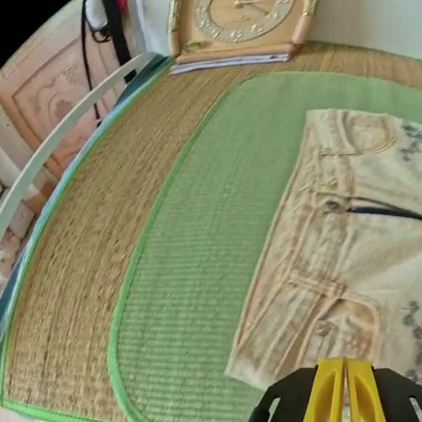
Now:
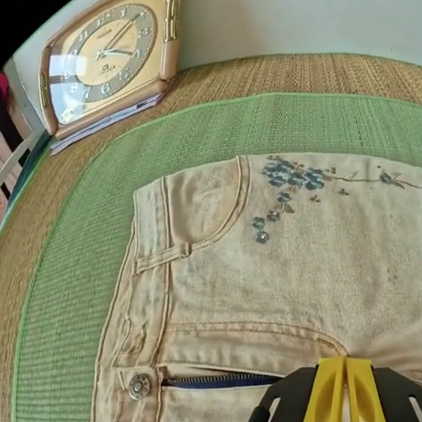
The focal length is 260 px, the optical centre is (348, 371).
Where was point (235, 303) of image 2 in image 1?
[393, 183]
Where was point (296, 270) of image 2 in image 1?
out of view
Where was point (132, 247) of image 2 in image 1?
[313, 139]
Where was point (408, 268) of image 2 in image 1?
out of view
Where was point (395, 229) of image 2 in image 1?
out of view
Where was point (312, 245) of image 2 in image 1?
out of view
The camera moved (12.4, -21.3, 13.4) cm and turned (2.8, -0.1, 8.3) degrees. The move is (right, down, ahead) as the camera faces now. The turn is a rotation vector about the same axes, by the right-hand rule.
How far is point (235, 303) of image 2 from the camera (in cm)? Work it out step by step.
Same point in image 1: (393, 183)
Lens distortion: too large to triangulate
Depth ≈ 20.5 cm
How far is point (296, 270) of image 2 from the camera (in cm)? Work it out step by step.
Same point in image 1: out of view, so can't triangulate
Depth ≈ 21.7 cm
